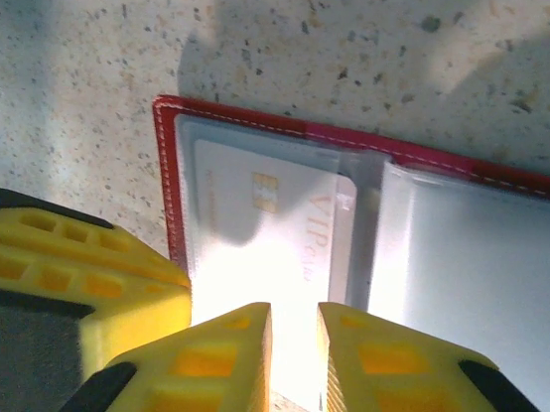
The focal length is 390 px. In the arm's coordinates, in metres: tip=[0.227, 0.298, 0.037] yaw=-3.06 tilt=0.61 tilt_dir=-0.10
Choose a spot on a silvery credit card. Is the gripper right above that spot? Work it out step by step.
Silvery credit card: at (268, 223)
Going straight down, the gripper lands at: (334, 280)
Error right in the picture: about -0.022 m
Error up in the picture: about 0.012 m
Picture right, in the arm's axes = (cos(yaw), sin(yaw)) = (cos(-3.06), sin(-3.06)) = (-0.997, -0.082)
Picture up, in the arm's axes = (-sin(yaw), cos(yaw)) = (0.082, -0.997)
Move = error right * picture right + error up * picture up = -0.022 * (-0.997, -0.082) + 0.012 * (0.082, -0.997) = (0.023, -0.010) m
Goal = tip + move = (0.227, 0.298) + (0.023, -0.010) = (0.250, 0.288) m
Distance to move = sqrt(0.023^2 + (-0.010)^2) = 0.025 m
Lined up (within 0.02 m)? 0.025 >= 0.02, so no
